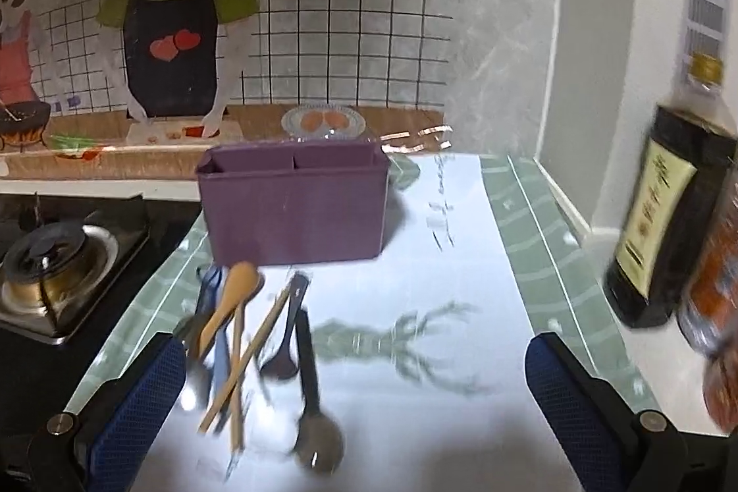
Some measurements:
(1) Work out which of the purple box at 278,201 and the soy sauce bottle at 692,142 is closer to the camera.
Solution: the soy sauce bottle
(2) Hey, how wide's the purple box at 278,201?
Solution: about 0.179 metres
